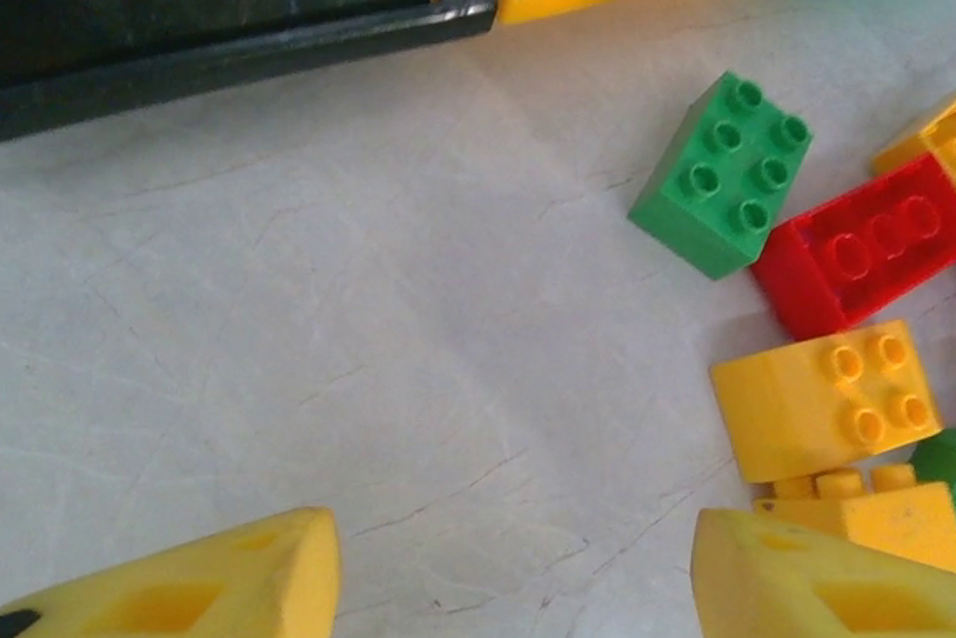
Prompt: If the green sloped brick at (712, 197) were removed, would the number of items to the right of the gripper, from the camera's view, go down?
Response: yes

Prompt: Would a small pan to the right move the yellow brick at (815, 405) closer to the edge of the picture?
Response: no

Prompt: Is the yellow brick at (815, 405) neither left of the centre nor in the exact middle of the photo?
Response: yes

